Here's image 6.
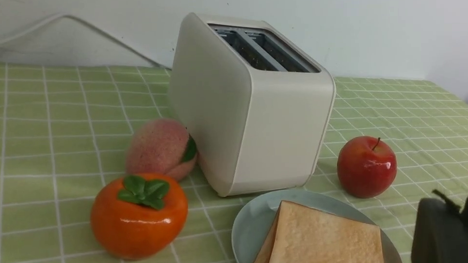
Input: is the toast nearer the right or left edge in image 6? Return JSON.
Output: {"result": "right"}
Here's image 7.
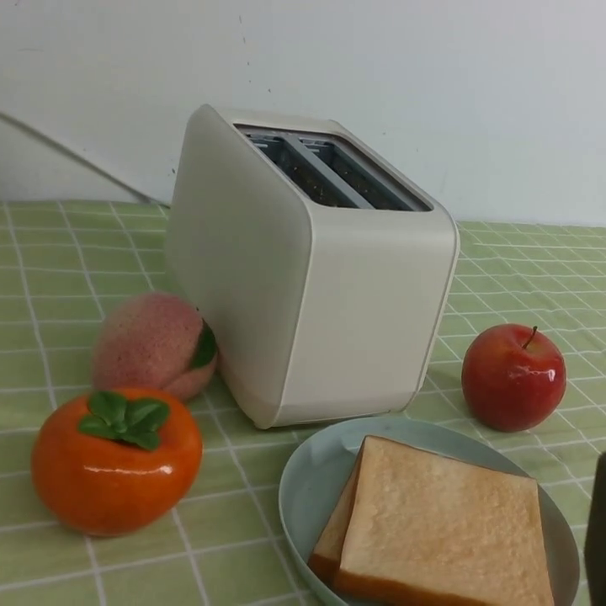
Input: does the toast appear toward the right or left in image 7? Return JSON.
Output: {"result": "right"}
